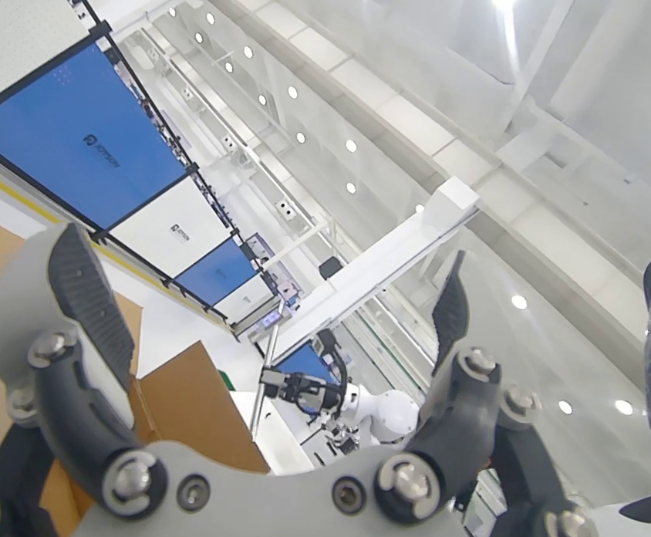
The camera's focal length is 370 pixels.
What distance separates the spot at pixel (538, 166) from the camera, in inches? 200.6 inches.
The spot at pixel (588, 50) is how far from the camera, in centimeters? 376.3 centimeters.
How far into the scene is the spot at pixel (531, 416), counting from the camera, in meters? 0.088 meters.
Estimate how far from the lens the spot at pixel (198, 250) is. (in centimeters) 401.0 centimeters.
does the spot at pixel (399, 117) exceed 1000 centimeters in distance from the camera No.
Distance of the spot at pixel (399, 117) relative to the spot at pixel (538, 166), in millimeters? 1980 millimeters.
